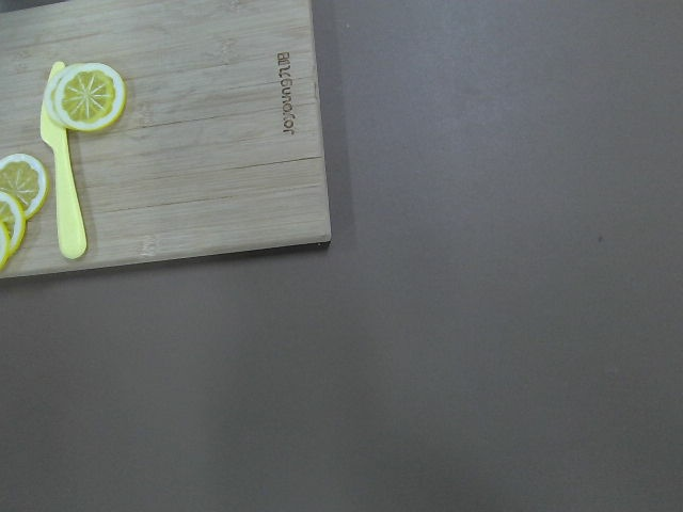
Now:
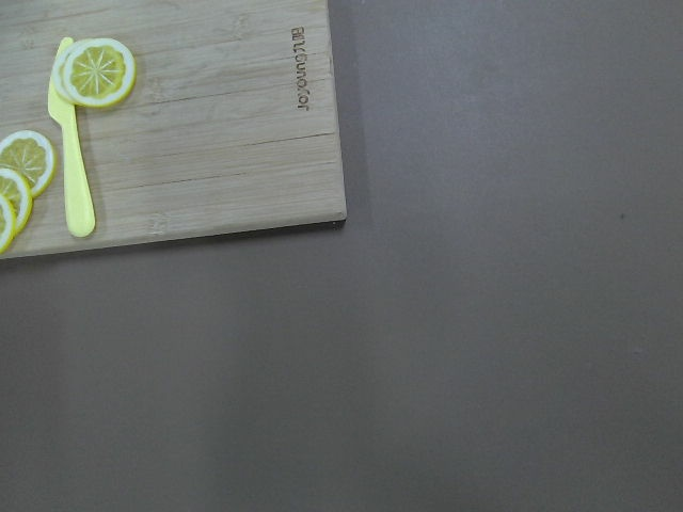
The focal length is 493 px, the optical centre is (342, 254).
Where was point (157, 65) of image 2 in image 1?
[146, 89]
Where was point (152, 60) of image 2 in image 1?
[141, 84]
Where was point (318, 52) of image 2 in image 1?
[303, 77]
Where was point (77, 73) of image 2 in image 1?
[68, 97]
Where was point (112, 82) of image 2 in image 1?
[102, 107]
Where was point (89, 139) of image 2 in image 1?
[80, 162]
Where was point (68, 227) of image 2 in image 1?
[61, 249]
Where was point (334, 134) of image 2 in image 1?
[318, 158]
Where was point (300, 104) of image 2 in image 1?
[285, 128]
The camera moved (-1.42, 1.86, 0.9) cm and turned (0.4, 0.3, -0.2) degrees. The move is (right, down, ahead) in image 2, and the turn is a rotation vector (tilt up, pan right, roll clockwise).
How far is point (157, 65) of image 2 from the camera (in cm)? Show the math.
Same point in image 1: (146, 89)
Lens distortion: small
Without the rotation = (146, 89) rotated by (-0.4, -0.3, 0.2) degrees = (144, 92)
Disparity in y = 92 - 65 = 27 px
Pixels from centre = 92 - 254 = -162 px
Depth = (focal length * move down - pixels from centre * move ahead) / disparity = (493 * 1.86 - (-162) * 0.9) / 27 = (916.98 - (-145.8)) / 27 = 1062.78 / 27 = 39.4 cm
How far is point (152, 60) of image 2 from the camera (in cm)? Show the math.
Same point in image 1: (141, 84)
Lens distortion: small
Without the rotation = (141, 84) rotated by (-0.4, -0.3, 0.2) degrees = (139, 87)
Disparity in y = 87 - 60 = 27 px
Pixels from centre = 87 - 254 = -167 px
Depth = (focal length * move down - pixels from centre * move ahead) / disparity = (493 * 1.86 - (-167) * 0.9) / 27 = (916.98 - (-150.3)) / 27 = 1067.28 / 27 = 39.5 cm
